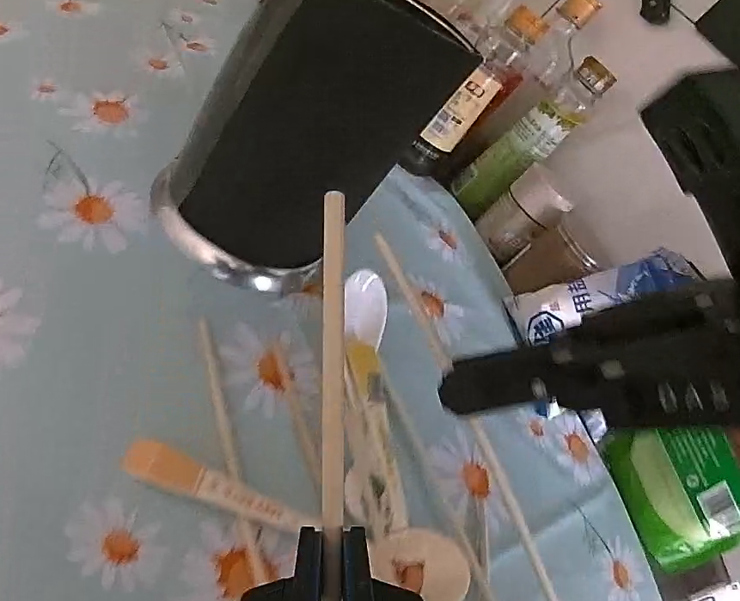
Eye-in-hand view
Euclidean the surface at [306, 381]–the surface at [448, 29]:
20.4cm
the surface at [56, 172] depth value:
25.6cm
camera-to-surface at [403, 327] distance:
34.0cm
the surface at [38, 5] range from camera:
36.7cm
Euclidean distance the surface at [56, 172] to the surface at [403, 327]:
23.2cm
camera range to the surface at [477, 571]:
24.5cm
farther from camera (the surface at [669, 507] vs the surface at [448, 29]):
The surface at [669, 507]
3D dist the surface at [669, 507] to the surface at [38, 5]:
69.6cm
